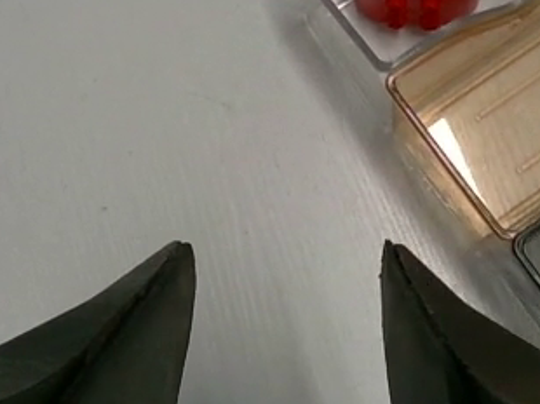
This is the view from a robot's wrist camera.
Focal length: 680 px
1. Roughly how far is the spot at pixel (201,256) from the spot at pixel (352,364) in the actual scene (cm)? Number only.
8.7
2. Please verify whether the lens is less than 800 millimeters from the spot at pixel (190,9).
yes
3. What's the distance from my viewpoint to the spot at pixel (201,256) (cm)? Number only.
32.9
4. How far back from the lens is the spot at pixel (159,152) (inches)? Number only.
13.4
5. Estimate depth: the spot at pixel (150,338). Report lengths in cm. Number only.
11.3
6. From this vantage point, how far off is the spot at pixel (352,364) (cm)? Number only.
30.9
